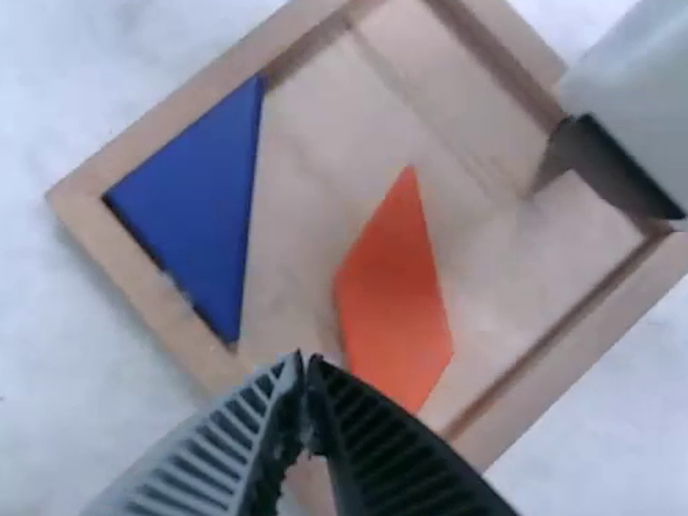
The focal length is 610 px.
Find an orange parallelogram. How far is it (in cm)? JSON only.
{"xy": [395, 298], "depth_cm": 15.6}
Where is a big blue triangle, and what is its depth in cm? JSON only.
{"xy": [198, 204], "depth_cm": 15.6}
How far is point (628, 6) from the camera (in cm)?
16.9
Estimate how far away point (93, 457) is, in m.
0.150
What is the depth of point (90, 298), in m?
0.156
